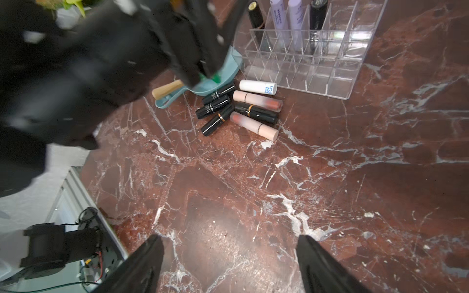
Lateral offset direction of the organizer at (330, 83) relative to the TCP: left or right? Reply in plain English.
The lateral correction needed for the organizer at (330, 83) is to the right.
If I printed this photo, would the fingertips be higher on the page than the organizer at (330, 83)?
No.
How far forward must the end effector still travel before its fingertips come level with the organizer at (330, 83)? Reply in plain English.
Only counting the approach direction, the organizer at (330, 83) is forward of the fingertip plane by 20.7 centimeters.
